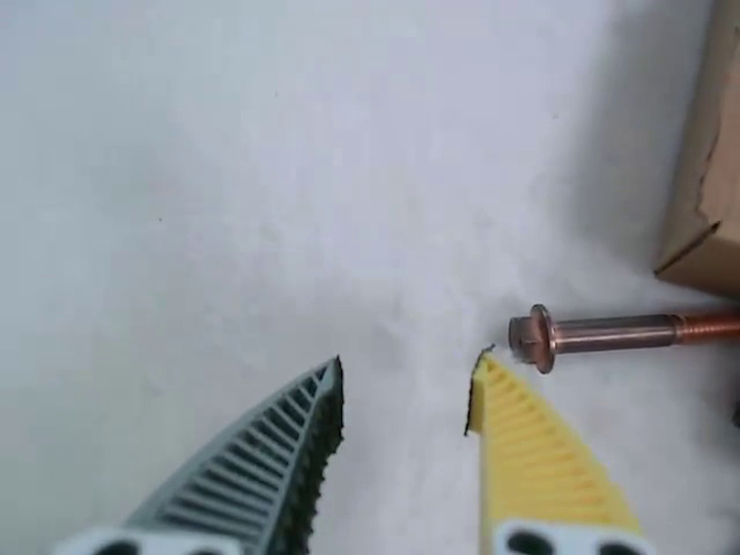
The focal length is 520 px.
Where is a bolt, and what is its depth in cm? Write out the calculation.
Position in the image: (613, 335)
Edges: (508, 338), (703, 343)
Span in the image = √((703 − 508)² + (343 − 338)²) = 195 px
Real span ≈ 6.3 cm
Depth = focal length × real span / span in the image = 520 × 6.3 / 195 = 16.8 cm
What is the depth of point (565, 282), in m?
0.193
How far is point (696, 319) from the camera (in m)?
0.172
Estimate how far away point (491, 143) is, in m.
0.210
